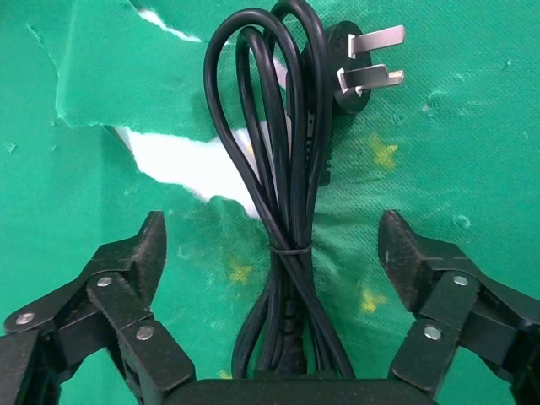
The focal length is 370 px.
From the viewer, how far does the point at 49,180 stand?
9.15 inches

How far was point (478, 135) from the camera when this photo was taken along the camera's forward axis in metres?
0.179

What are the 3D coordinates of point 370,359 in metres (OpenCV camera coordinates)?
(0.055, 0.087, 0.204)

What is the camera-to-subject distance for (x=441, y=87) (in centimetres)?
18.0

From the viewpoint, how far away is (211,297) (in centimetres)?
22.0

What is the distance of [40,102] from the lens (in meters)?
0.226

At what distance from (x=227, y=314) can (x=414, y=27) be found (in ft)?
0.599

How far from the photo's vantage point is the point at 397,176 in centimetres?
18.9

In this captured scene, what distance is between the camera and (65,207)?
0.233 metres

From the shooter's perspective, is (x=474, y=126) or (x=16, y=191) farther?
(x=16, y=191)

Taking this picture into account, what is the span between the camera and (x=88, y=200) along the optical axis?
0.228m

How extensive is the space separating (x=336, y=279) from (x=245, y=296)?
5.3cm

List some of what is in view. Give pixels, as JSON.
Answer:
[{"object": "power cord", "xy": [283, 170]}]

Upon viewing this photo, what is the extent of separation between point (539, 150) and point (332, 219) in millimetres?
100

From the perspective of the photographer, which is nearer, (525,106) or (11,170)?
(525,106)

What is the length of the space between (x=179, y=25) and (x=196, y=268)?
139 mm

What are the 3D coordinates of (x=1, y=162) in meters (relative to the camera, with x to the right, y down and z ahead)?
(-0.183, -0.027, 0.239)
